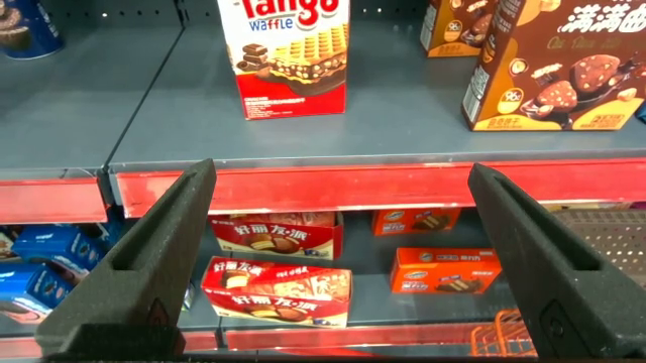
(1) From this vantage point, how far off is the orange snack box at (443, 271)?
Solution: Roughly 562 mm.
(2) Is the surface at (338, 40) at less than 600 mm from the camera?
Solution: Yes.
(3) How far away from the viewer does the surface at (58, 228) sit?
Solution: Roughly 548 mm.
